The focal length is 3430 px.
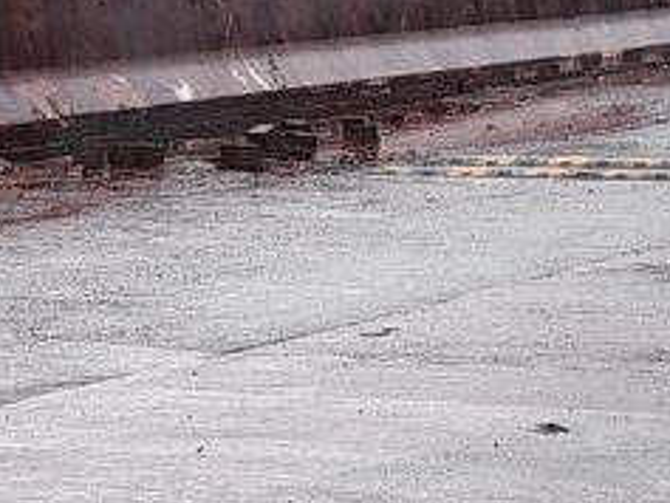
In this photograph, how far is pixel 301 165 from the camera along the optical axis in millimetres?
17012

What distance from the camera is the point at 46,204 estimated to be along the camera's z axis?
1523 cm

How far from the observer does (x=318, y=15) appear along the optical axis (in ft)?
70.7

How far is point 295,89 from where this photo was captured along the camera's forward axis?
2077cm

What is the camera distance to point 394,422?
360 inches

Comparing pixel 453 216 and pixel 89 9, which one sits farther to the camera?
pixel 89 9

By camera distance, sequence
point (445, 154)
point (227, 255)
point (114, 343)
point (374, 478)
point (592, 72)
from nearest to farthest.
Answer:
point (374, 478), point (114, 343), point (227, 255), point (445, 154), point (592, 72)

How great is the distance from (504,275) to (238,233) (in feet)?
6.17

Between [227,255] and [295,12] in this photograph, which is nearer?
[227,255]

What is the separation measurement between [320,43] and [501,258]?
8680 millimetres

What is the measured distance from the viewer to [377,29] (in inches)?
876

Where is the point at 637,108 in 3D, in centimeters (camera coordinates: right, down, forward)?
(184, -87, 2082)

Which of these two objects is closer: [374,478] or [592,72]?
[374,478]

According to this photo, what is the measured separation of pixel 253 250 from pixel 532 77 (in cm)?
1055

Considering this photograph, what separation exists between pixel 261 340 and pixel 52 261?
7.88 feet

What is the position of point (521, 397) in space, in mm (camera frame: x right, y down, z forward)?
(520, 406, 9567)

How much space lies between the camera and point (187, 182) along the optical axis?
16.3 m

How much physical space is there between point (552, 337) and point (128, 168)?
635cm

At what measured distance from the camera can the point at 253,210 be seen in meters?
14.9

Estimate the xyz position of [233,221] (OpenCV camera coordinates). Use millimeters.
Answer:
(-428, -125, 14432)

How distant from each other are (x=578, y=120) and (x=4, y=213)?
5.88m

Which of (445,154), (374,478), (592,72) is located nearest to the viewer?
(374,478)

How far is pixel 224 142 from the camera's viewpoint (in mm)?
17934
